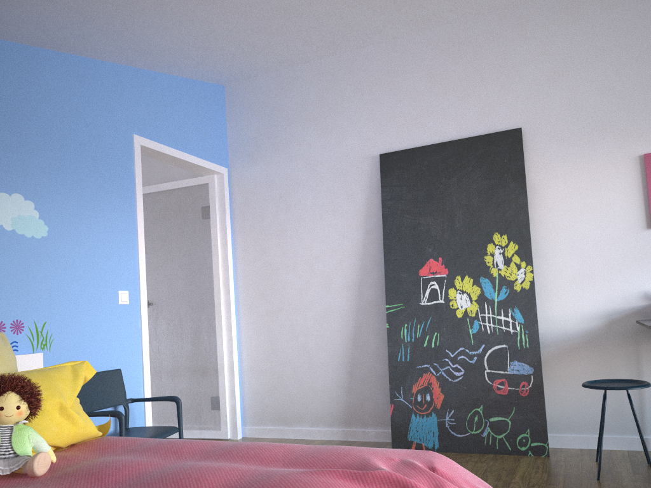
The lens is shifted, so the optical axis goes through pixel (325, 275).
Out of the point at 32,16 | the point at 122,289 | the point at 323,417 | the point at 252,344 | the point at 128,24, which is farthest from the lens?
the point at 252,344

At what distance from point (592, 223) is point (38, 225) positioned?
10.3ft

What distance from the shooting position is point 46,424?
199 centimetres

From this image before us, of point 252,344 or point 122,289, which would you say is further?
point 252,344

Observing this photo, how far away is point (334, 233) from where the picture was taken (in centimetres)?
414

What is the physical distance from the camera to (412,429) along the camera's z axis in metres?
3.62

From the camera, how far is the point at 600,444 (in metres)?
2.83

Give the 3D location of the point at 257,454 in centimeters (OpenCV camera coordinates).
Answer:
(-22, 58, 181)

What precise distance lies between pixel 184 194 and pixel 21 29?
196cm

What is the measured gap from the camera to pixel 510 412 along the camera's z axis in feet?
11.1

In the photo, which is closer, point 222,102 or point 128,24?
point 128,24

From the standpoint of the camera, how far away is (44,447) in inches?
72.9

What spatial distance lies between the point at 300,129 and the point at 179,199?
1149 millimetres

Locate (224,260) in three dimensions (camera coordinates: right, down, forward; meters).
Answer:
(-0.80, -0.11, 4.42)

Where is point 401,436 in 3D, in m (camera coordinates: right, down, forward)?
(0.49, 1.04, 3.64)

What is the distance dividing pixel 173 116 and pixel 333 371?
2145 mm

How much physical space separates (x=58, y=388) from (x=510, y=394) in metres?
2.50

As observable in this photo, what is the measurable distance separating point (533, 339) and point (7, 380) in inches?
109

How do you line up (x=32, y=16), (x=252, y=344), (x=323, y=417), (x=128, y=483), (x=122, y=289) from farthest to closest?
1. (x=252, y=344)
2. (x=323, y=417)
3. (x=122, y=289)
4. (x=32, y=16)
5. (x=128, y=483)

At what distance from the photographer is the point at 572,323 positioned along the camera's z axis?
136 inches

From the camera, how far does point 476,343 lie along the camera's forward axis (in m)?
3.52

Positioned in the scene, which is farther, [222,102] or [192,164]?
[222,102]

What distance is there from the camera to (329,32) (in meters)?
3.59
